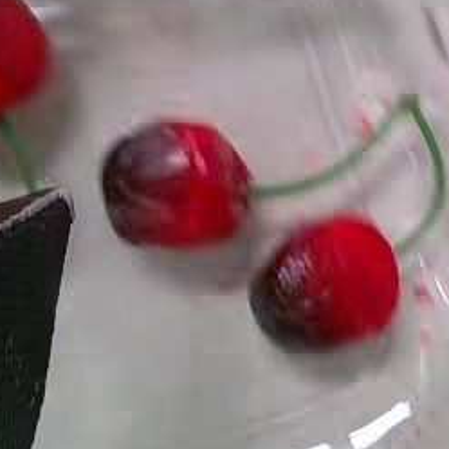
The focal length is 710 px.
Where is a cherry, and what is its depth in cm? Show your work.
Pixel: (177, 183)
Endpoints: (103, 183), (249, 183)
Apparent span = 249 - 103 = 146 px
Actual span ≈ 3.1 cm
Distance = focal length * actual span / apparent span = 710 * 3.1 / 146 = 15.1 cm
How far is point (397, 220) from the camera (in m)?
0.160
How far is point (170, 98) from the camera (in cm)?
15.8
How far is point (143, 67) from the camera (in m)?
0.158
